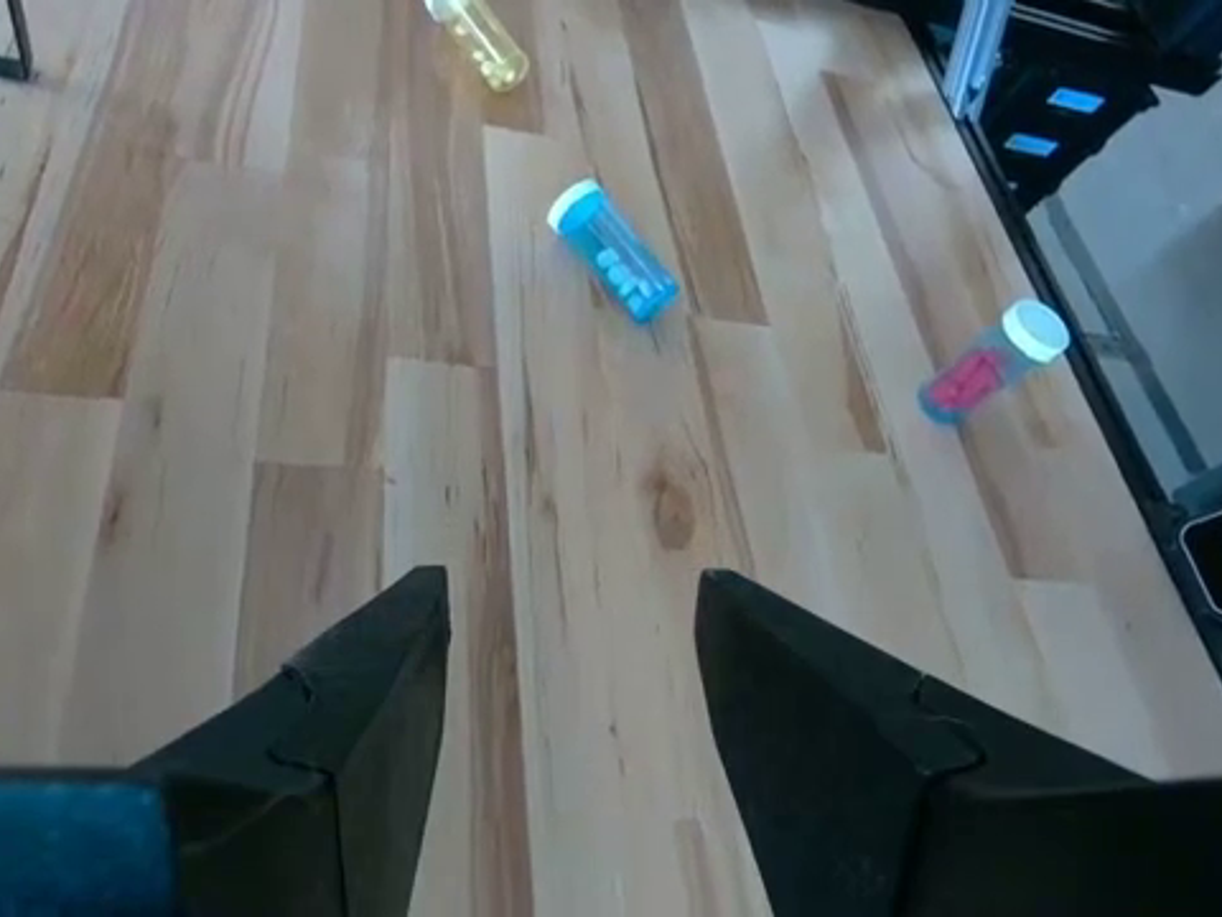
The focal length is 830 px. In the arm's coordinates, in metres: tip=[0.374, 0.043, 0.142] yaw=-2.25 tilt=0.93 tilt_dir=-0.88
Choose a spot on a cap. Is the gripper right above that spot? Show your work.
Cap: at (1034, 329)
Spot straight below the gripper: (409, 811)
Offset right in the picture ≈ 0.239 m
Offset up in the picture ≈ 0.186 m
Picture right, in the arm's axes = (cos(yaw), sin(yaw)) = (cos(-2.25), sin(-2.25)) = (-0.628, -0.778)
Picture up, in the arm's axes = (-sin(yaw), cos(yaw)) = (0.778, -0.628)
Move = offset right * picture right + offset up * picture up = 0.239 * (-0.628, -0.778) + 0.186 * (0.778, -0.628) = (-0.005, -0.303) m
Goal = tip + move = (0.374, 0.043) + (-0.005, -0.303) = (0.369, -0.260) m
Length of the move = sqrt((-0.005)^2 + (-0.303)^2) = 0.303 m
Lined up (within 0.02 m)? 0.303 >= 0.02, so no
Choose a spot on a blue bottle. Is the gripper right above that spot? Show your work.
Blue bottle: at (584, 215)
Spot straight below the gripper: (409, 811)
Offset right in the picture ≈ 0.055 m
Offset up in the picture ≈ 0.240 m
Picture right, in the arm's axes = (cos(yaw), sin(yaw)) = (cos(-2.25), sin(-2.25)) = (-0.628, -0.778)
Picture up, in the arm's axes = (-sin(yaw), cos(yaw)) = (0.778, -0.628)
Move = offset right * picture right + offset up * picture up = 0.055 * (-0.628, -0.778) + 0.240 * (0.778, -0.628) = (0.152, -0.194) m
Goal = tip + move = (0.374, 0.043) + (0.152, -0.194) = (0.526, -0.151) m
Length of the move = sqrt(0.152^2 + (-0.194)^2) = 0.246 m
Lined up (within 0.02 m)? 0.246 >= 0.02, so no
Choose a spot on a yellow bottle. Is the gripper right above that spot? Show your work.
Yellow bottle: at (510, 67)
Spot straight below the gripper: (409, 811)
Offset right in the picture ≈ 0.023 m
Offset up in the picture ≈ 0.347 m
Picture right, in the arm's axes = (cos(yaw), sin(yaw)) = (cos(-2.25), sin(-2.25)) = (-0.628, -0.778)
Picture up, in the arm's axes = (-sin(yaw), cos(yaw)) = (0.778, -0.628)
Move = offset right * picture right + offset up * picture up = 0.023 * (-0.628, -0.778) + 0.347 * (0.778, -0.628) = (0.256, -0.236) m
Goal = tip + move = (0.374, 0.043) + (0.256, -0.236) = (0.630, -0.193) m
Length of the move = sqrt(0.256^2 + (-0.236)^2) = 0.348 m
Lined up (within 0.02 m)? 0.348 >= 0.02, so no
